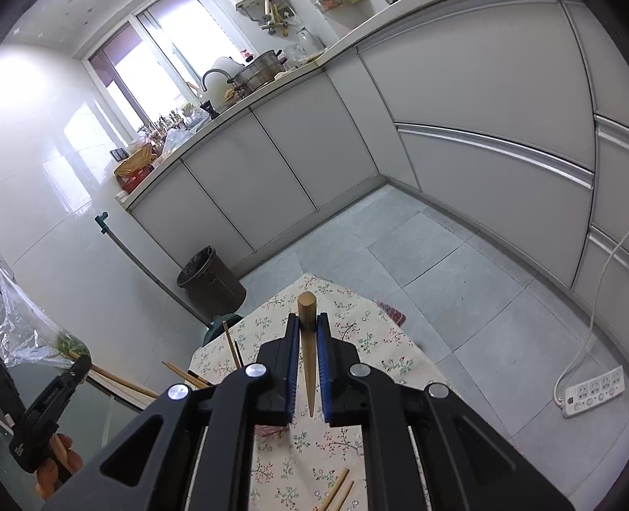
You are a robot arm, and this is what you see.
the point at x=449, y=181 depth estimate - 0.73 m
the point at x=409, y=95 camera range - 0.61 m
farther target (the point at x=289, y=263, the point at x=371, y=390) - the point at x=289, y=263
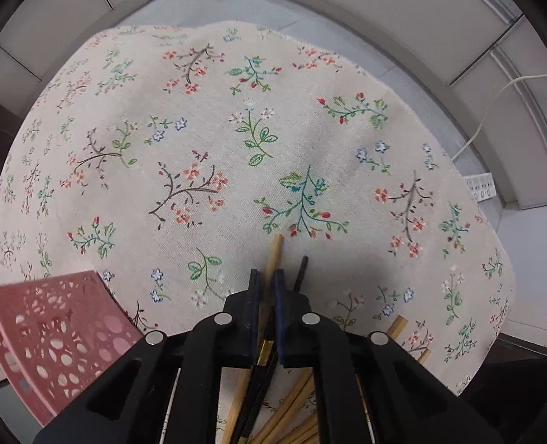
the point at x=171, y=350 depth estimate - 0.07 m
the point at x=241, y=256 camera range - 0.13 m
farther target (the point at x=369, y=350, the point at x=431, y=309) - the point at x=431, y=309
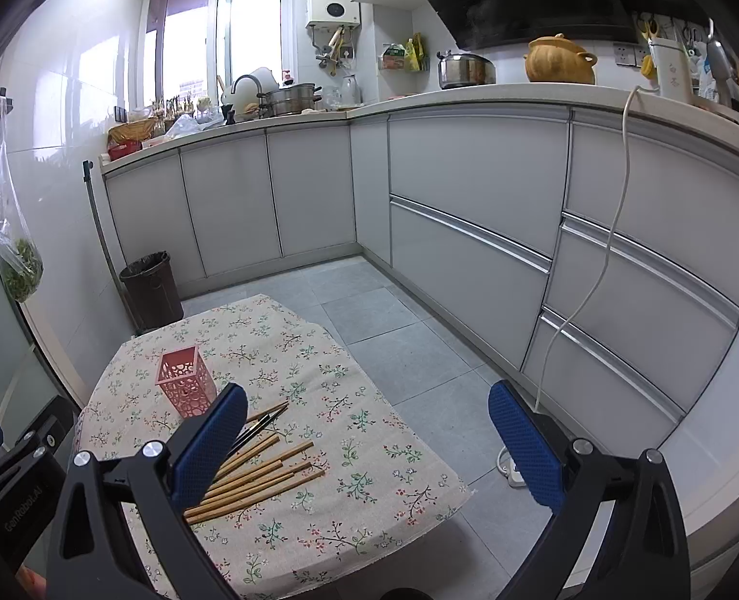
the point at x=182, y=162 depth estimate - 1.02 m
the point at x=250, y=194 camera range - 1.24 m
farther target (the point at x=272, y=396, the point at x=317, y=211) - the point at x=317, y=211
